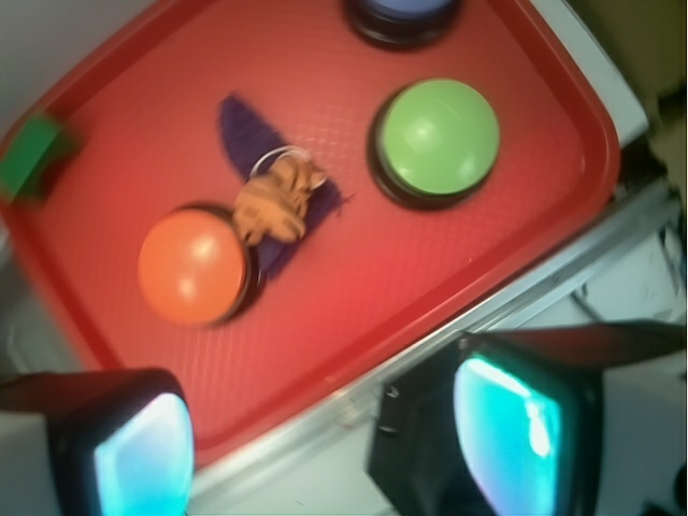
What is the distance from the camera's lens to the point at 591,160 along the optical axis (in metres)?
0.244

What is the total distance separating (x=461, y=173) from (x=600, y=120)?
12.2 cm

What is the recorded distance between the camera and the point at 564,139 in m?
0.249

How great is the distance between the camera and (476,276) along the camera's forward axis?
24.5cm

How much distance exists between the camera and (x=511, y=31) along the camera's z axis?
24.9 cm

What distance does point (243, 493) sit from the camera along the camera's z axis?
26.5 cm

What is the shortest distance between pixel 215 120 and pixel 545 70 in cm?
24.6

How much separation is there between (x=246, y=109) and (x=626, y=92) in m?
0.284

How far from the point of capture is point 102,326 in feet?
0.881

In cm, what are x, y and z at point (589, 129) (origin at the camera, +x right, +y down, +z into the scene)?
(19.0, -9.7, 24.2)

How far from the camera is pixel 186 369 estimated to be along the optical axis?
0.266 metres

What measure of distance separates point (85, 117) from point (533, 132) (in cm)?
34.4

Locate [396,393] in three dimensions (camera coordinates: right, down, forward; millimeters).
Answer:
(48, 91, 244)

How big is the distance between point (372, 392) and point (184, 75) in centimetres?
27.5

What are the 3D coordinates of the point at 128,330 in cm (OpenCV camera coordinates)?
(-15.3, 5.2, 26.7)

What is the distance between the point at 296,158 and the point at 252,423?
0.631 ft

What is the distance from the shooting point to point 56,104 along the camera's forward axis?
0.862 ft

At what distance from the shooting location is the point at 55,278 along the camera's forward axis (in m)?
0.264
